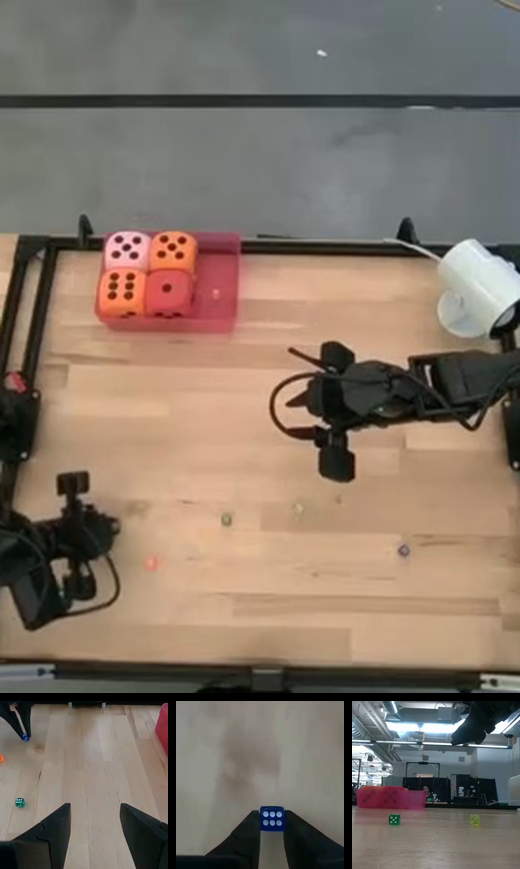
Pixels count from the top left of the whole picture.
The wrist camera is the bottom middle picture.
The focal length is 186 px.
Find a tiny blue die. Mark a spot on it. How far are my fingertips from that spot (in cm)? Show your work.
Where the fingertips would meet: pixel (267, 819), depth ≈ 11.0 cm
Tiny blue die: pixel (272, 818), depth ≈ 10.0 cm
Forward = object depth − fingertip depth = 10.0 − 11.0 = -1.0 cm
Right of the fingertips ≈ 0.1 cm
Down from the fingertips ≈ -0.2 cm
Distance = √(forward² + right² + down²) = √((-1.0)² + 0.1² + (-0.2)²) = 1.0 cm
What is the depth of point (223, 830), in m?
0.132
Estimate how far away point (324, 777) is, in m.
0.128
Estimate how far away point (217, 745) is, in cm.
15.0
